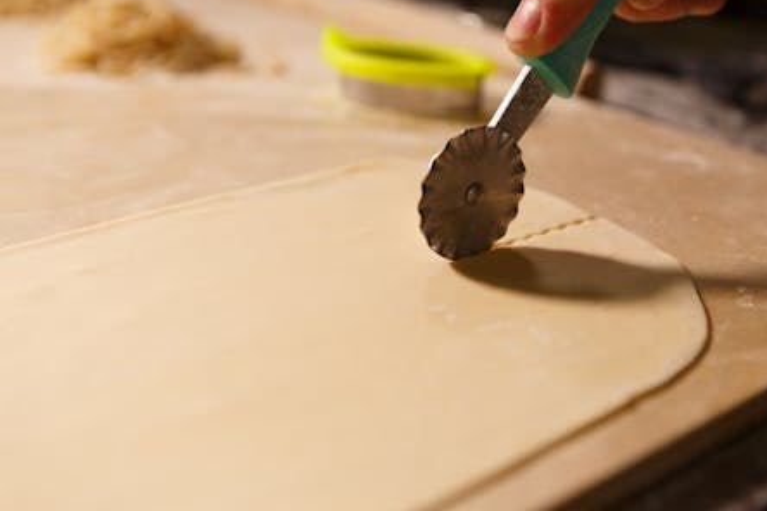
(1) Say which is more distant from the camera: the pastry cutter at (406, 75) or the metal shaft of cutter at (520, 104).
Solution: The pastry cutter.
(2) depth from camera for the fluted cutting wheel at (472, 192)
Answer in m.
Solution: 0.432 m.
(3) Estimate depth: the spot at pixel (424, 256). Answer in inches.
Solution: 17.4 in.
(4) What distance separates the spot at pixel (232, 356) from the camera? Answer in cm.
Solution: 38.9 cm.
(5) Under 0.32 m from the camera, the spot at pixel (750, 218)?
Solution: No.
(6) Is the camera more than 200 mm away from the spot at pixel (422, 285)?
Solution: Yes.
